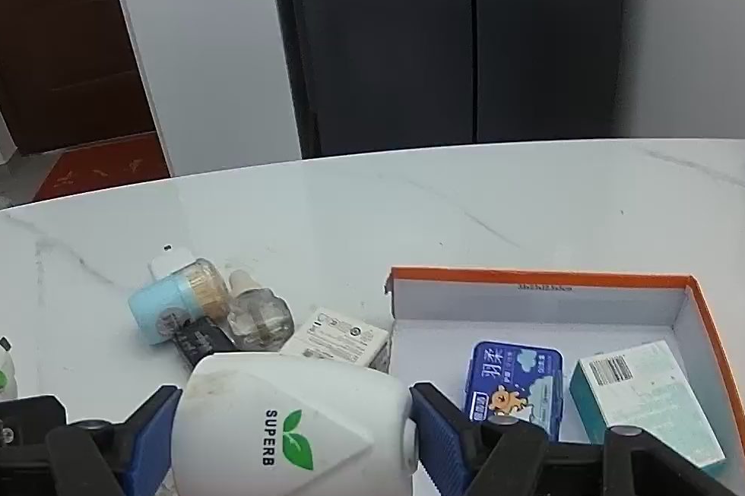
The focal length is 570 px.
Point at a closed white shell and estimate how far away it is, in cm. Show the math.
Pixel: (297, 440)
Edge pixels: (172, 448), (415, 448)
Size in pixels = 415 - 172 = 243 px
Real size ≈ 5.3 cm
Distance = focal length × real size / size in pixels = 570 × 5.3 / 243 = 12.4 cm
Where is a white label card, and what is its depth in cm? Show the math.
Pixel: (339, 337)
Edge pixels: (295, 330), (388, 346)
Size in pixels = √((388 - 295)² + (346 - 330)²) = 94 px
Real size ≈ 6.4 cm
Distance = focal length × real size / size in pixels = 570 × 6.4 / 94 = 38.8 cm
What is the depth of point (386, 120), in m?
1.377
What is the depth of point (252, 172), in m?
0.616
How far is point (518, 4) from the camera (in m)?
1.155
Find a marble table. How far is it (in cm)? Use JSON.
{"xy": [480, 215], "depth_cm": 50.1}
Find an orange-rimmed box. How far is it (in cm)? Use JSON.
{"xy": [699, 309], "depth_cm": 31.8}
